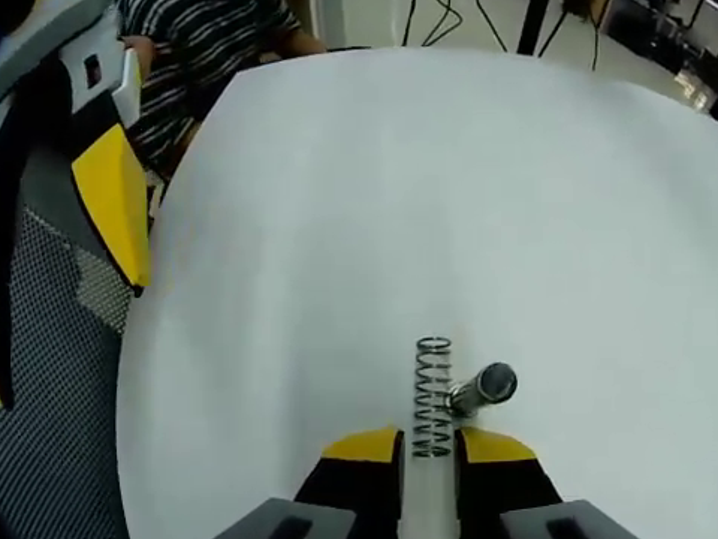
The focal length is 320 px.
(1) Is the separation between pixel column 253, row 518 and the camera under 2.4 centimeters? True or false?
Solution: False
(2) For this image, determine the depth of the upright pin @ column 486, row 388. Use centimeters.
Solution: 7.3 centimeters from the camera.
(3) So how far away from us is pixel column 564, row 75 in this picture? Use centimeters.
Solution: Around 26.0 centimeters.
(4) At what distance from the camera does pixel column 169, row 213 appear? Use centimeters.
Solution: 21.0 centimeters, roughly.
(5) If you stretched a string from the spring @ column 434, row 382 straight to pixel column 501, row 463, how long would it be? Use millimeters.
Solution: Approximately 59 millimeters.
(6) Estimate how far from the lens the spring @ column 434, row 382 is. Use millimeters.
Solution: Roughly 128 millimeters from the viewpoint.
